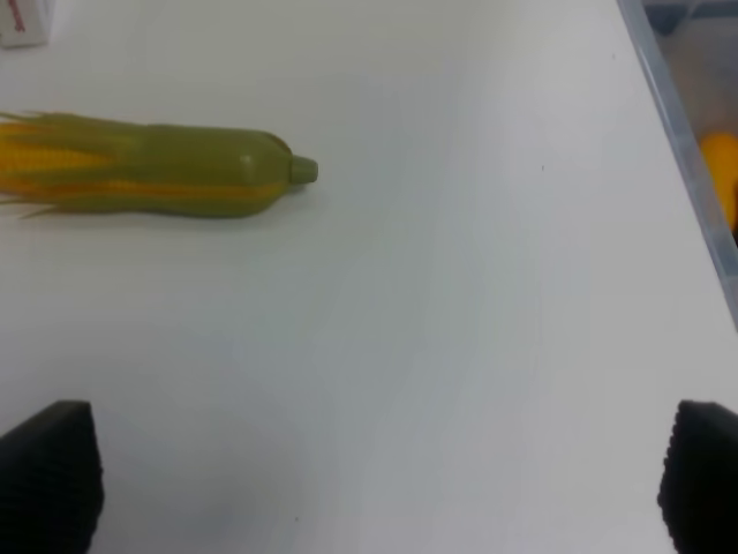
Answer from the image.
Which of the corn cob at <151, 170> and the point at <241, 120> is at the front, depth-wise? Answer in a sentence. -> The corn cob at <151, 170> and the point at <241, 120> differ in depth, and the closer of them is the corn cob at <151, 170>.
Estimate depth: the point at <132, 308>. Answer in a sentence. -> The camera is separated from the point at <132, 308> by 38.2 centimeters.
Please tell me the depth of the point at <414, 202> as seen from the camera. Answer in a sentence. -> The distance between the lens and the point at <414, 202> is 42.2 centimeters.
